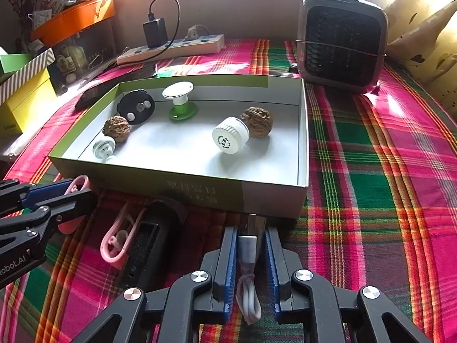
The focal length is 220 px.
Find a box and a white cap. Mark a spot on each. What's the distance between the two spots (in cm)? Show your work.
Box: pixel (175, 160), depth ≈ 18.7 cm
White cap: pixel (230, 134), depth ≈ 17.0 cm
Difference across the image ≈ 5.4 cm
Depth difference = 18.7 − 17.0 = 1.7 cm
Straight-line distance = √(difference across the image² + depth difference²) = √(5.4² + 1.7²) = 5.7 cm
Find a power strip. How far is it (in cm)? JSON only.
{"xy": [207, 44], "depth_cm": 37.8}
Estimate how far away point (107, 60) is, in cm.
49.7
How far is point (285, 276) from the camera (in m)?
0.079
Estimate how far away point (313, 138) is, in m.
0.203
